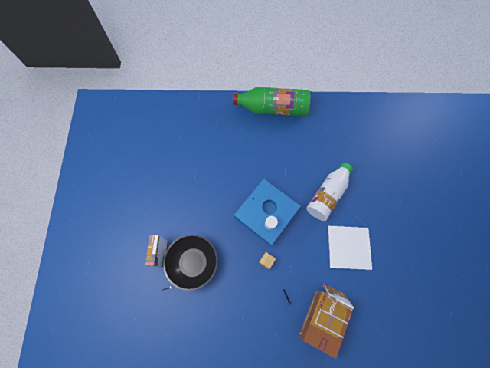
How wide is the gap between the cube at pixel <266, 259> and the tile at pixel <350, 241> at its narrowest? 12.9 centimeters
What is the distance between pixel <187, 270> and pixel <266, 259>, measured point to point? 17.9 centimeters
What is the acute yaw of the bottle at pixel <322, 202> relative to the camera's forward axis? 31 deg
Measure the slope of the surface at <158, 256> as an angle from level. 89 deg
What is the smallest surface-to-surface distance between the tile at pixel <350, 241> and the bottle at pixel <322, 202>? 2.1 centimeters
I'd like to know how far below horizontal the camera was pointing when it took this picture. 71 deg
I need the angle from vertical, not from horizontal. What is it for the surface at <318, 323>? 90 deg
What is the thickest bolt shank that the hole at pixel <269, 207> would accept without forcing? 3.6 centimeters
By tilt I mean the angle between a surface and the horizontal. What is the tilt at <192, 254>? 0 deg
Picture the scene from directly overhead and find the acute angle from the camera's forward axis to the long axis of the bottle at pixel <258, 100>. 88 deg
